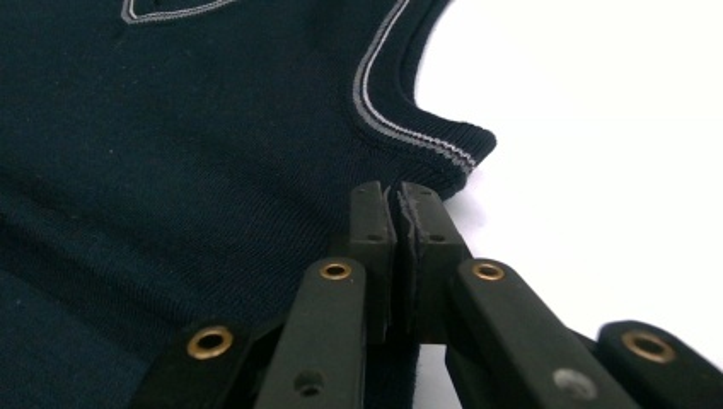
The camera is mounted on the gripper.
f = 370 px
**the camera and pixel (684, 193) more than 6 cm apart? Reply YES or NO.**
YES

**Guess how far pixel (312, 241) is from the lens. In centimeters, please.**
about 14.4 cm

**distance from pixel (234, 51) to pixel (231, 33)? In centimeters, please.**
about 2.1 cm

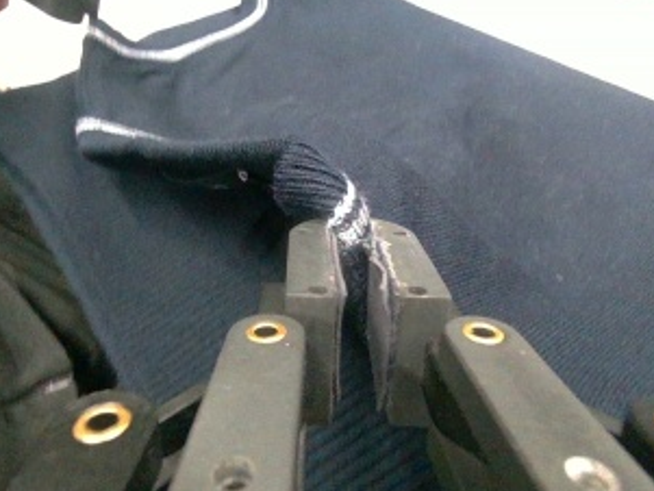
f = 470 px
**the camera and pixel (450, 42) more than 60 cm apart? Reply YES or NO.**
NO

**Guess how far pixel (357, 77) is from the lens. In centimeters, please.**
about 31.6 cm

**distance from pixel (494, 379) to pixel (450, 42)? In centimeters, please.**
about 34.7 cm

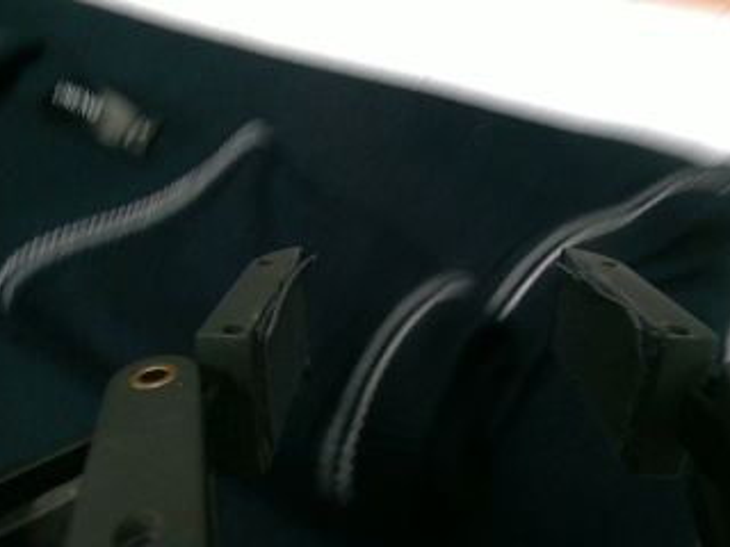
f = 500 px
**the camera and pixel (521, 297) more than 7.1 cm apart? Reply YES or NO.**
YES

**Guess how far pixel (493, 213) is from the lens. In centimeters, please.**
about 18.1 cm

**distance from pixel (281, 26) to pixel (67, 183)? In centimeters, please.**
about 14.3 cm

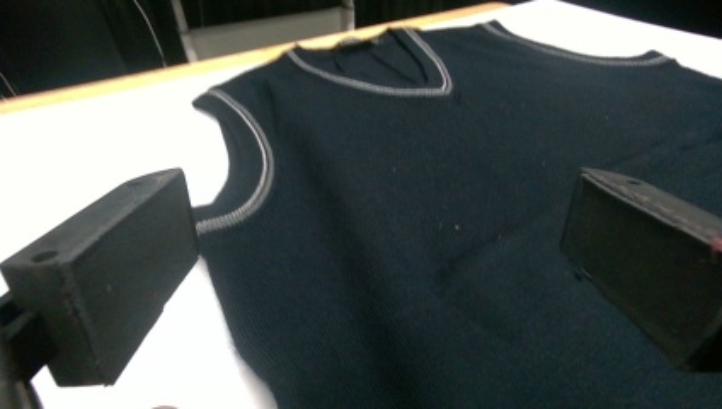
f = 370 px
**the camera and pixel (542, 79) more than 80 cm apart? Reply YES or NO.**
NO

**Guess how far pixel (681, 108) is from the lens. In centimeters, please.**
about 30.7 cm

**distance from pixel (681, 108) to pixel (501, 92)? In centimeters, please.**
about 14.7 cm

